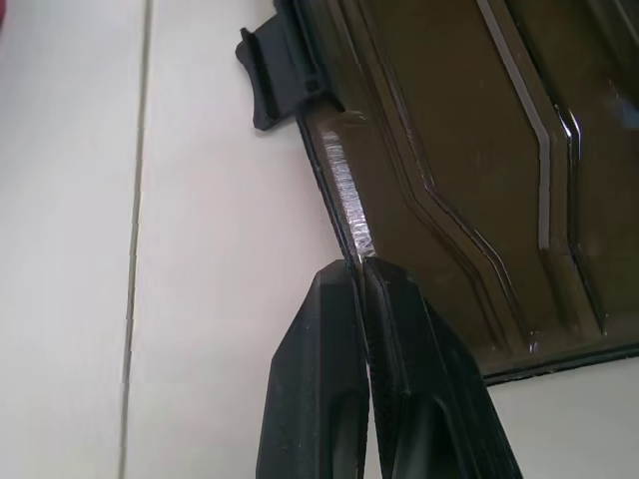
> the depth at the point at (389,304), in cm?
About 7.3 centimetres
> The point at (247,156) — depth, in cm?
About 13.4 centimetres
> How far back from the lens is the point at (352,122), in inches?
About 4.4 inches
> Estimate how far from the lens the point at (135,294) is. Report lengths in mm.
About 142 millimetres
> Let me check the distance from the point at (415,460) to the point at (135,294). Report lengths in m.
About 0.116 metres
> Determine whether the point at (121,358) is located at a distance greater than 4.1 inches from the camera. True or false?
True
